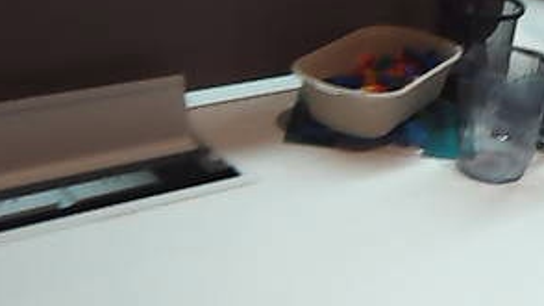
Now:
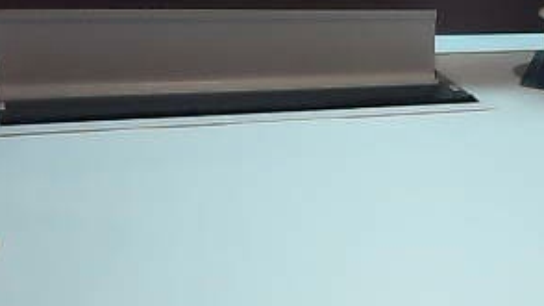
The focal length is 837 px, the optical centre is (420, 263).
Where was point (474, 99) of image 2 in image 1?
[234, 171]
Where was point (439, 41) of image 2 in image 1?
[193, 98]
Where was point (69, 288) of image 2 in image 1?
out of view
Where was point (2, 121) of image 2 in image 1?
out of view
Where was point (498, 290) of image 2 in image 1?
out of view
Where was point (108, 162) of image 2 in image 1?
out of view
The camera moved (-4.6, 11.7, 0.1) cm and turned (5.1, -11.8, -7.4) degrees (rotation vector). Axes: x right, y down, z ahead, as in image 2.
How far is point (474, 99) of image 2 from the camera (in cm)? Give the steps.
Same point in image 1: (234, 171)
Lens distortion: small
With the camera's turn undone = (234, 171) rotated by (-5.1, 11.8, 7.4) degrees = (418, 236)
Shift in y = 236 − 99 = 137 px
Pixels from centre = 236 − 263 = -27 px
Depth = (focal length × move down − pixels from centre × move ahead) / shift = (837 × 11.7 − (-27) × 0.1) / 137 = (9792.9 − (-2.7)) / 137 = 9795.6 / 137 = 71.5 cm
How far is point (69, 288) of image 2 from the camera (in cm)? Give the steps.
Same point in image 1: out of view, so can't triangulate
Depth ≈ 41.2 cm
